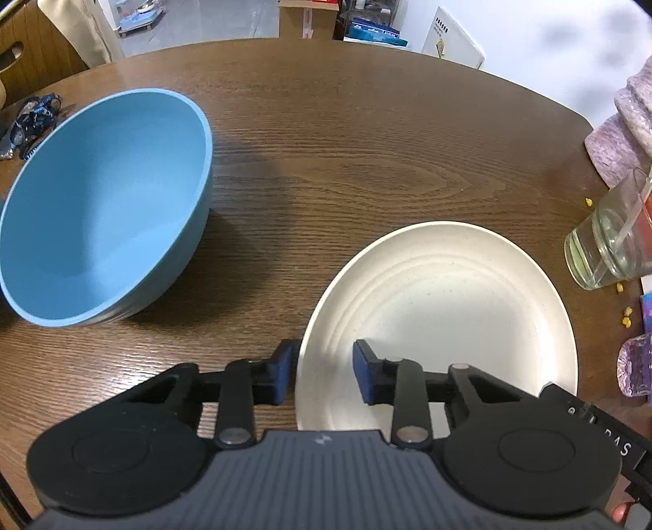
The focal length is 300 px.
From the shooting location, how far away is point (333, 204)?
0.21 metres

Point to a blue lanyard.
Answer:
(33,118)

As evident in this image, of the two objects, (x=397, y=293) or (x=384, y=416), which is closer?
(x=384, y=416)

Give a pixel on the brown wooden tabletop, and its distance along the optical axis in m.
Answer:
[346,143], 0.229 m

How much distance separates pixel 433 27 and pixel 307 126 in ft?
3.78

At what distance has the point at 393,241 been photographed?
175mm

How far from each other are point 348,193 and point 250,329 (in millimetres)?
114

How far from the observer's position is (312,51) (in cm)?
27.6

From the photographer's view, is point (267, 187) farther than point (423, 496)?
Yes

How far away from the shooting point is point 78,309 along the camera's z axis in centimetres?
13.5

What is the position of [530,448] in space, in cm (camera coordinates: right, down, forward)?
(4.4, 3.8, 4.7)

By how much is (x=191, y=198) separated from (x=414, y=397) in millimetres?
165

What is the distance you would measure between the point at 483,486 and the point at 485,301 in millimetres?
167

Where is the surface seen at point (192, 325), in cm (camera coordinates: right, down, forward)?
(-8.0, 3.2, 16.9)

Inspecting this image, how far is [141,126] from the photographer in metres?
0.15

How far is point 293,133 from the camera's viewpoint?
22.7cm

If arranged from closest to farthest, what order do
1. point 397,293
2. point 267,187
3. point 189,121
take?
1. point 189,121
2. point 397,293
3. point 267,187

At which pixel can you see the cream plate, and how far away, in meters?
(440,310), 0.184 meters

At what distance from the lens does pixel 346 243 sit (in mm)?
199

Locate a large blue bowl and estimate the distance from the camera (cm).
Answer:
(102,204), 17.5 cm

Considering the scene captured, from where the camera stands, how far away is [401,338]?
6.97 inches
